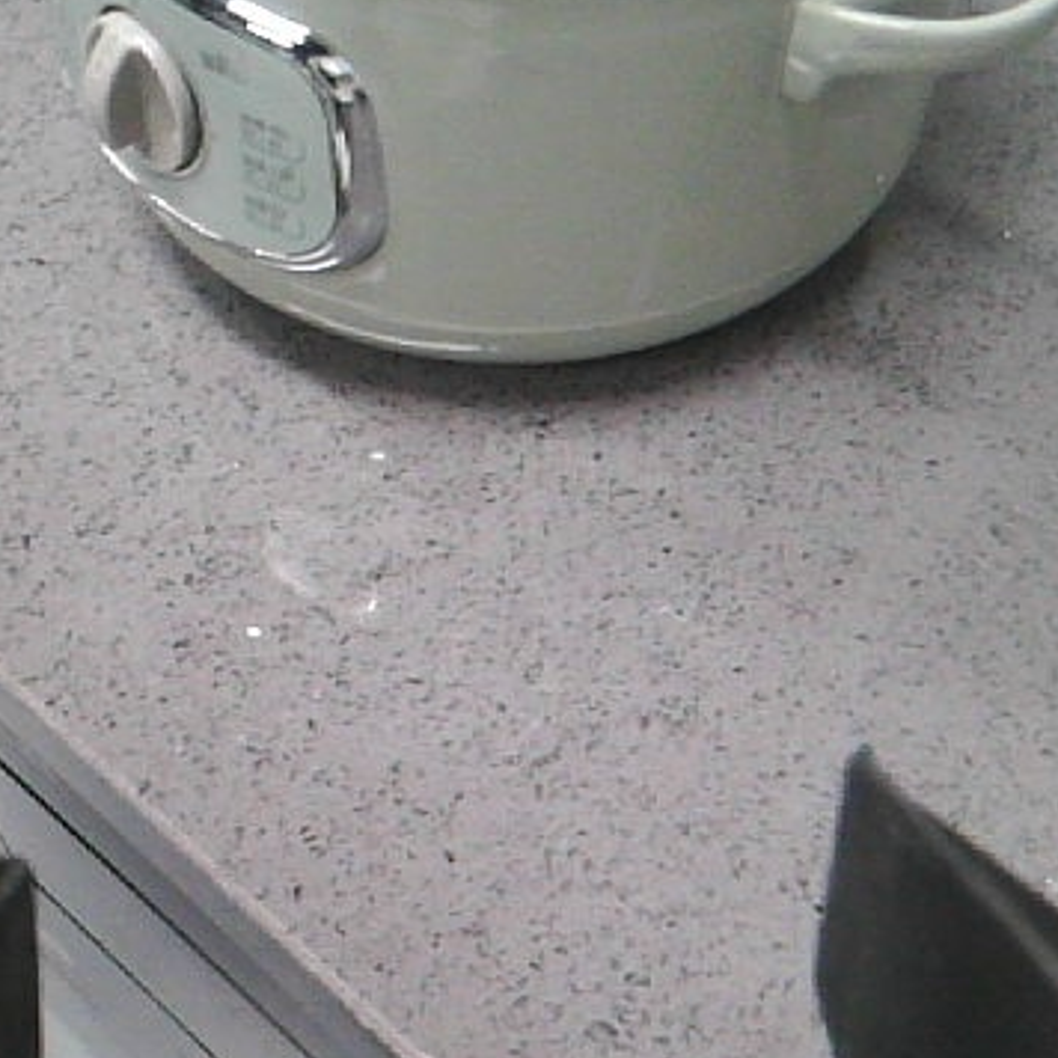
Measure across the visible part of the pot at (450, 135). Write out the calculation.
Physical size ≈ 20.8 cm
Opposite edges: (81, 99), (925, 99)
Apparent size = 925 - 81 = 844 px
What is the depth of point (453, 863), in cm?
32.8
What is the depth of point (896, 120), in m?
0.364
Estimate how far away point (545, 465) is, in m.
0.393
